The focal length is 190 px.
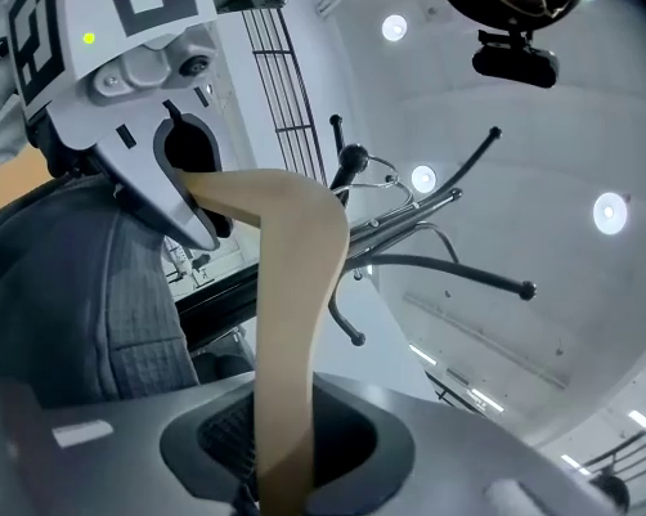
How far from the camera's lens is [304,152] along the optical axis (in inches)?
142.52

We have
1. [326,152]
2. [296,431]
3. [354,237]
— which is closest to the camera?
[296,431]

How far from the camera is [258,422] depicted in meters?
0.07

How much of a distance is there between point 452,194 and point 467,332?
6.21 metres

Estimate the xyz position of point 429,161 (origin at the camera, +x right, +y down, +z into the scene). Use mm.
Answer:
(2368, -2149, 3943)

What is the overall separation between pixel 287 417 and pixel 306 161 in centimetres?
419.9

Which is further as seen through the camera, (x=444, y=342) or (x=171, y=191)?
(x=444, y=342)

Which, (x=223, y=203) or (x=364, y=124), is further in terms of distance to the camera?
(x=364, y=124)

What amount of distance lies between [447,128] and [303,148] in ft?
9.72

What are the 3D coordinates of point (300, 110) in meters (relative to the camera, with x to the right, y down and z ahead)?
(-0.356, -2.833, 3.270)

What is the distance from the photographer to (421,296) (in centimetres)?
576.7

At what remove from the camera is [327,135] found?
377.3cm

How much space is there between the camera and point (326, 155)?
393.4 cm

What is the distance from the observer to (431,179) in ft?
11.60

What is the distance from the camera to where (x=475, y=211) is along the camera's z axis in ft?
12.40

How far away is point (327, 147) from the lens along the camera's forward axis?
3.88 metres

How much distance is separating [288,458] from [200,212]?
0.16 m
